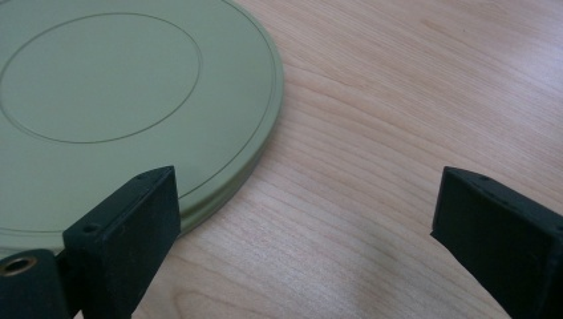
Where along the depth axis is the green plate at [120, 100], counting from the camera in inches?
=> 4.1
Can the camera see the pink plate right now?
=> no
